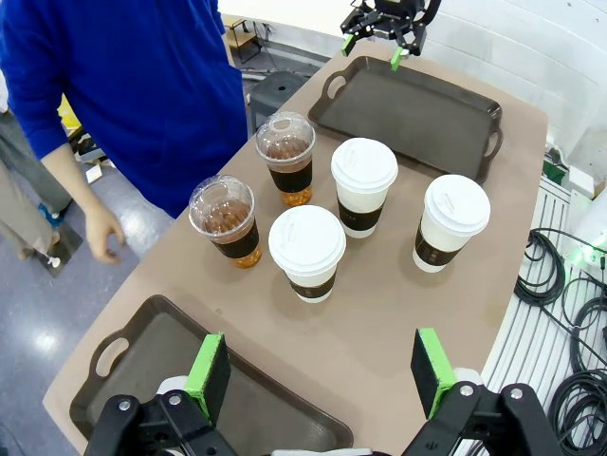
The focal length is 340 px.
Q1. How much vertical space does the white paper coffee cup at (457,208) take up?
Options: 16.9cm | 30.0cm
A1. 16.9cm

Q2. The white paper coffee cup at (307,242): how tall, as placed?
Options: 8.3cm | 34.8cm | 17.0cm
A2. 17.0cm

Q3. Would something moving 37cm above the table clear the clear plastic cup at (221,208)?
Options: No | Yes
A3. Yes

